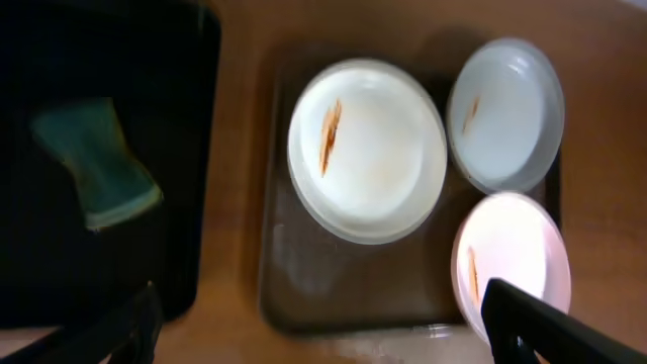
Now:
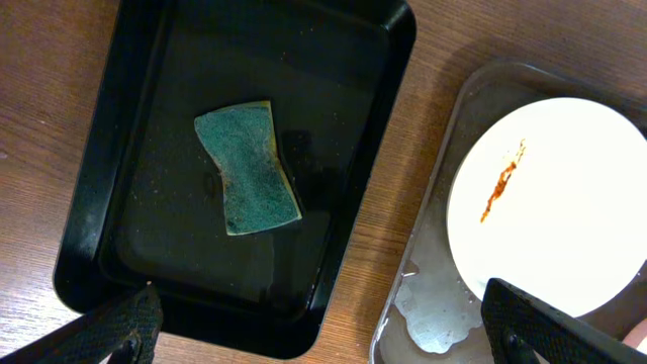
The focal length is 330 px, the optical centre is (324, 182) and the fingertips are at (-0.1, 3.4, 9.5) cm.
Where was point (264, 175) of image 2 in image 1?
[115, 163]
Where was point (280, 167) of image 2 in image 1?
[133, 156]
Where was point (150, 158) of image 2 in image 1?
out of view
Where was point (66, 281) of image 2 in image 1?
out of view
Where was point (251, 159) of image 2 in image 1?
[97, 151]
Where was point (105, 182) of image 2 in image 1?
out of view
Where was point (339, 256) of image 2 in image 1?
[198, 220]
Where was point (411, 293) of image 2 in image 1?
[283, 245]
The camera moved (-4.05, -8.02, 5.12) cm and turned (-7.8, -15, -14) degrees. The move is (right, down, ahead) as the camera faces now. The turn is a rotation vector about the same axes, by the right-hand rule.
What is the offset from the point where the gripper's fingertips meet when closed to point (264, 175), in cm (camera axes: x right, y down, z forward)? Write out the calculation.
Same point in image 1: (115, 163)
Lens distortion: small
Corrected for the turn = (115, 163) rotated by (7.8, 15, 14) degrees = (231, 86)
Shift in y = 86 − 175 = -89 px
Pixels from centre = 86 − 182 = -96 px
Depth = (focal length × move down − pixels from centre × move ahead) ÷ shift = (330 × (-8.02) − (-96) × 5.12) ÷ (-89) = (-2646.6 − (-491.52)) ÷ (-89) = -2155.08 ÷ (-89) = 24.2 cm
Right of the camera = (x − centre x) × depth ÷ focal length = (264 − 324) × 24.2 ÷ 330 = -4.4 cm
Down from the camera = (y − centre y) × depth ÷ focal length = (175 − 182) × 24.2 ÷ 330 = -0.5 cm
From the fingertips = (right, down, depth) − fingertips = (-4.4, -0.5, 24.2) − (-0.1, 3.4, 9.5) = (-4.3, -3.9, 14.7) cm
Between the fingers? no
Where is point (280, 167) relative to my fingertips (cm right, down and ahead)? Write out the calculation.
Same point in image 1: (133, 156)
Lens distortion: small
Corrected for the turn = (133, 156) rotated by (7.8, 15, 14) degrees = (247, 83)
Shift in y = 83 − 167 = -84 px
Pixels from centre = 83 − 182 = -99 px
Depth = (focal length × move down − pixels from centre × move ahead) ÷ shift = (330 × (-8.02) − (-99) × 5.12) ÷ (-84) = (-2646.6 − (-506.88)) ÷ (-84) = -2139.72 ÷ (-84) = 25.5 cm
Right of the camera = (x − centre x) × depth ÷ focal length = (280 − 324) × 25.5 ÷ 330 = -3.4 cm
Down from the camera = (y − centre y) × depth ÷ focal length = (167 − 182) × 25.5 ÷ 330 = -1.2 cm
From the fingertips = (right, down, depth) − fingertips = (-3.4, -1.2, 25.5) − (-0.1, 3.4, 9.5) = (-3.3, -4.6, 16.0) cm
Between the fingers? no
